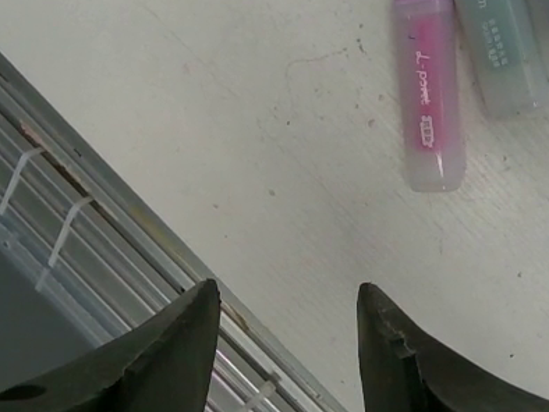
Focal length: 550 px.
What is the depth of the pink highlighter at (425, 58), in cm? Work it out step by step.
True size ≈ 2.2 cm
Edge pixels: (398, 60), (455, 56)
Size in pixels = √((455 - 398)² + (60 - 56)²) = 57 px
Depth = focal length · true size / size in pixels = 550 · 2.2 / 57 = 21.2 cm
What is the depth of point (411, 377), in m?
0.084
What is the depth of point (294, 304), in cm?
30.5
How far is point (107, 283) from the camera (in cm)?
36.9
